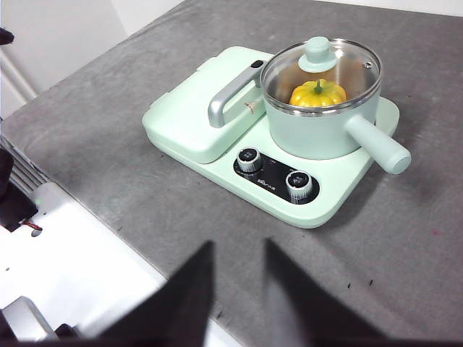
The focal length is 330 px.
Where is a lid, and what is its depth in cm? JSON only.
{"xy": [344, 63], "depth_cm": 46.1}
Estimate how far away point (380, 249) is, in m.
0.413
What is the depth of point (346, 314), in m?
0.074
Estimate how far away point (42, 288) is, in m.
0.474
